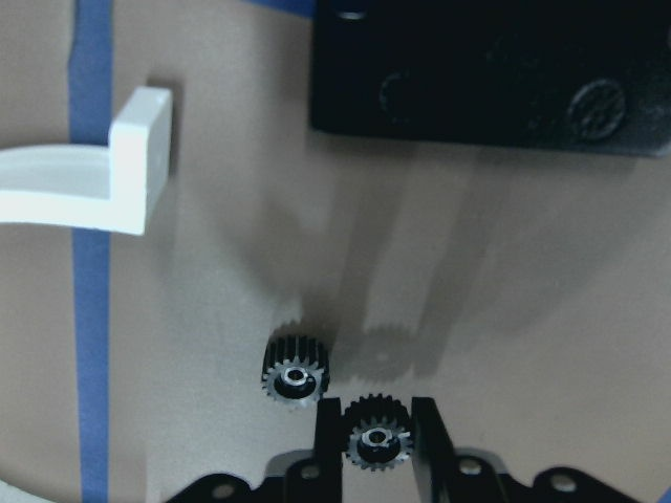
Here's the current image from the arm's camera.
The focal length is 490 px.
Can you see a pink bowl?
nope

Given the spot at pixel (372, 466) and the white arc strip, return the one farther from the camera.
the spot at pixel (372, 466)

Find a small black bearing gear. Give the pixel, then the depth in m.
(376, 436), 0.15 m

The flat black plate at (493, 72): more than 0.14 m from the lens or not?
nope

